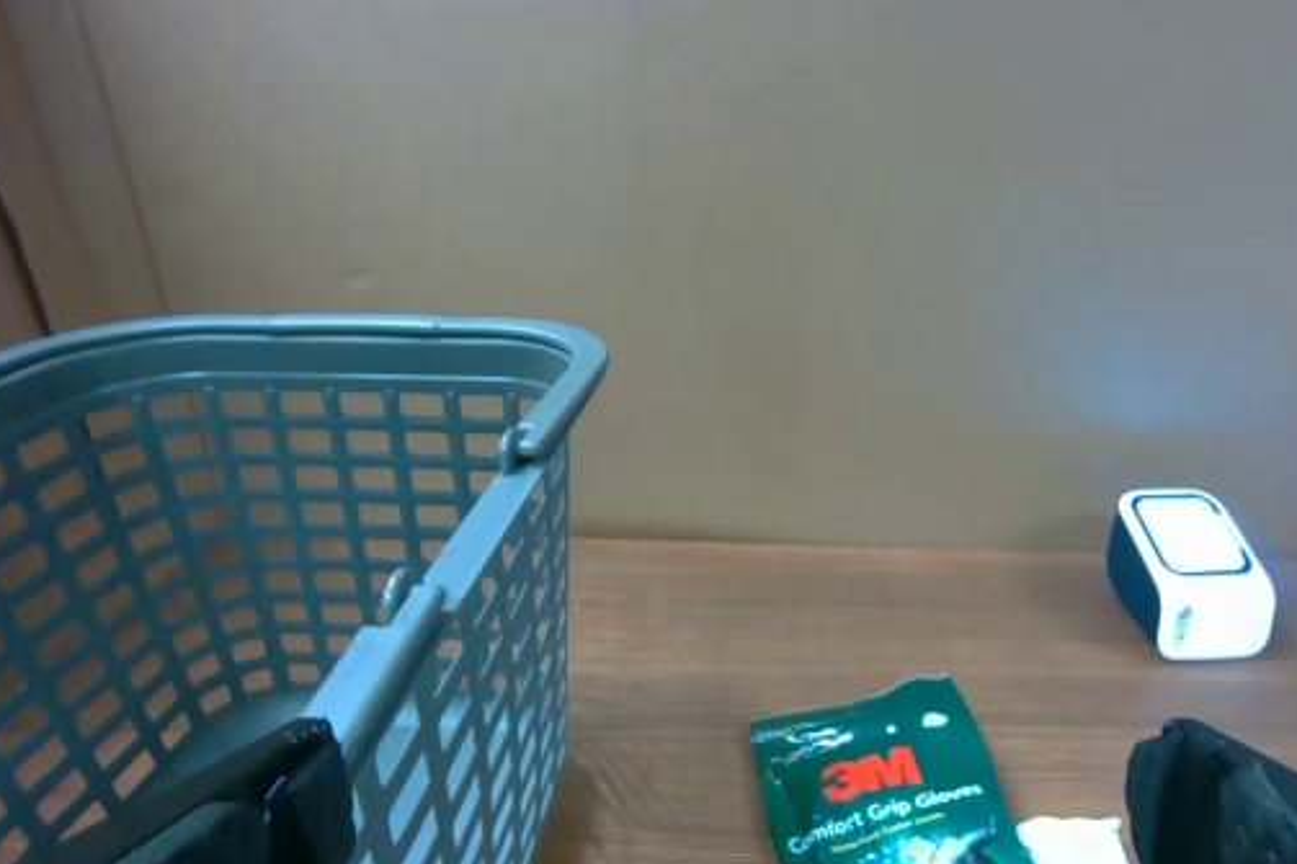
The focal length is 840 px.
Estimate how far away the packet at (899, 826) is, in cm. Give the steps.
Physical size ≈ 12.6 cm
Edges: (780, 858), (1002, 799)
Size in the image = √((1002 - 780)² + (858 - 799)²) = 230 px
Depth = focal length × physical size / size in the image = 840 × 12.6 / 230 = 46.0 cm
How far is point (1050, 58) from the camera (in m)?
0.60
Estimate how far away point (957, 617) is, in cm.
68.1
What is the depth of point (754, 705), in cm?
59.0
